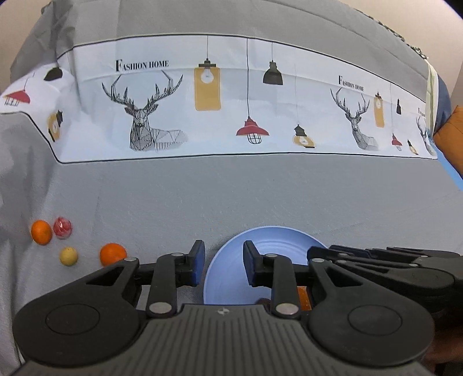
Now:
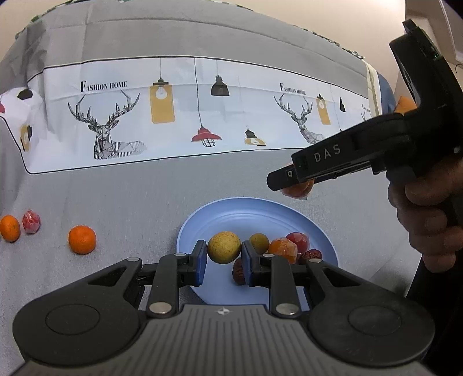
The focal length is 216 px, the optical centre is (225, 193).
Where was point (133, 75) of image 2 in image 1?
[176, 53]
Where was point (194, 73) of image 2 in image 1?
[246, 56]
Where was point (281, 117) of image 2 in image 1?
[334, 115]
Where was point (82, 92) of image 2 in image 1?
[118, 72]
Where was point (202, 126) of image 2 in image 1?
[249, 118]
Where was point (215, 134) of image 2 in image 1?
[262, 128]
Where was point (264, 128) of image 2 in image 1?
[315, 126]
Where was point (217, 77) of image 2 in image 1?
[271, 62]
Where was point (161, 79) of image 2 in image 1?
[207, 60]
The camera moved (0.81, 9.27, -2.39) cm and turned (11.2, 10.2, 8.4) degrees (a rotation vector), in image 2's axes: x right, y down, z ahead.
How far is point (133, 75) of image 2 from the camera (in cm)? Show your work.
Same point in image 1: (176, 53)
Lens distortion: too large to triangulate
Estimated depth ≈ 46.1 cm
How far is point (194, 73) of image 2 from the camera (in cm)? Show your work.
Same point in image 1: (246, 56)
Lens distortion: too large to triangulate
Estimated depth ≈ 52.7 cm
